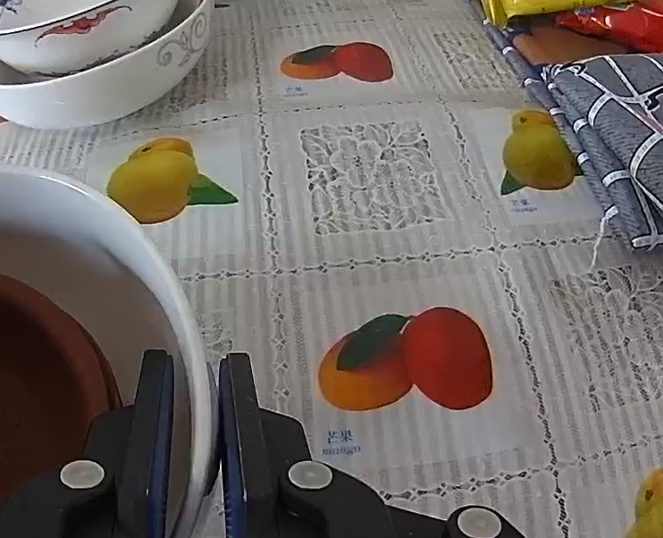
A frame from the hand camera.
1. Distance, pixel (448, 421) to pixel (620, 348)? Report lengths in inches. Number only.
4.2
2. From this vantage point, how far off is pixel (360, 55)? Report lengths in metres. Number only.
0.397
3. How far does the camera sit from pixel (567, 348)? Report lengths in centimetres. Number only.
26.3
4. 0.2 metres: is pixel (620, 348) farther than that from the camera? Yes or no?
yes
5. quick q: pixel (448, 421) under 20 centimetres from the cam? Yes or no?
no
